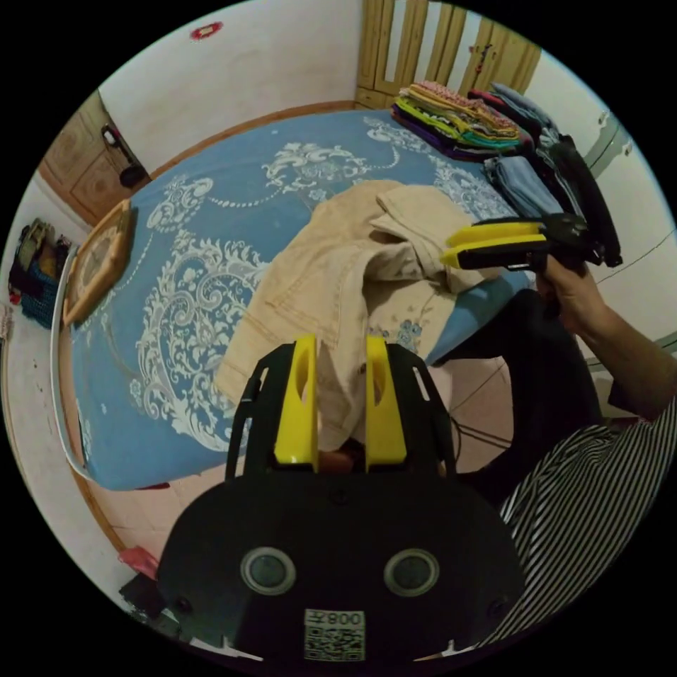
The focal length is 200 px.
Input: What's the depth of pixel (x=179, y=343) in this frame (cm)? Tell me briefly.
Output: Along the camera's viewing axis, pixel (x=179, y=343) is 33.2 centimetres out.
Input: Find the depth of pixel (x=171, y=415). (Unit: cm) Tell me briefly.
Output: The z-distance from the camera to pixel (x=171, y=415) is 29.7 centimetres.
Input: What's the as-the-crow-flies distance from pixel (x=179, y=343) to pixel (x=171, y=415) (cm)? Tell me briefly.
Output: The straight-line distance between pixel (x=179, y=343) and pixel (x=171, y=415) is 14.7 centimetres.
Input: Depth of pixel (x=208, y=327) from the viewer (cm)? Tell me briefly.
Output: In camera coordinates, pixel (x=208, y=327) has a depth of 34.2 centimetres.
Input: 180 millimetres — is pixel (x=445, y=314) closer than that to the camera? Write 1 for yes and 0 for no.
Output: 0
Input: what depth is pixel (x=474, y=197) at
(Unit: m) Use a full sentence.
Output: Seen from the camera, pixel (x=474, y=197) lies at a depth of 0.454 metres.
